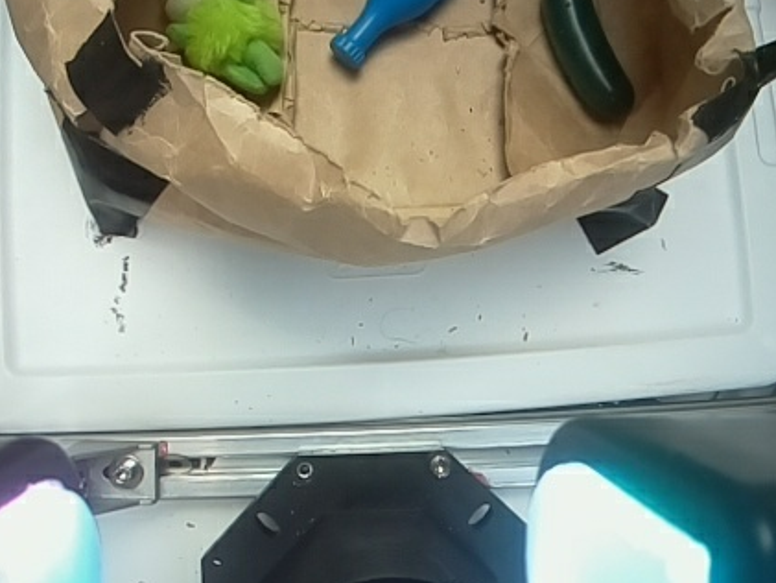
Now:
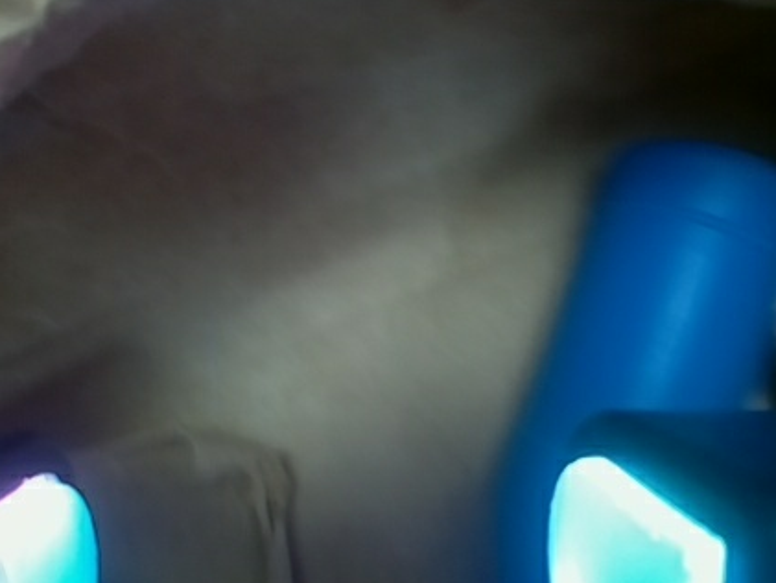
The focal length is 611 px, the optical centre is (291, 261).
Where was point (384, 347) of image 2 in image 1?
out of view
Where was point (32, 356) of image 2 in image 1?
out of view
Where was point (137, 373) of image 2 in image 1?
out of view
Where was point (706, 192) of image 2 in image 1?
out of view
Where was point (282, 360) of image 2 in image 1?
out of view
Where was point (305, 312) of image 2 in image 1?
out of view
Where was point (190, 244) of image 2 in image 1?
out of view
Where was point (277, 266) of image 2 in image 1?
out of view
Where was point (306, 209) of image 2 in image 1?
out of view
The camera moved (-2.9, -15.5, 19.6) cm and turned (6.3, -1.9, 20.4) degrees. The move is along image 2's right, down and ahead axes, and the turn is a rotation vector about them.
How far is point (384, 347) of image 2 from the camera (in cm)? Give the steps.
In image 1: out of view, so can't triangulate
Estimated depth: about 11.8 cm
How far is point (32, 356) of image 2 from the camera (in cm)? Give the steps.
In image 1: out of view, so can't triangulate
Estimated depth: about 11.7 cm
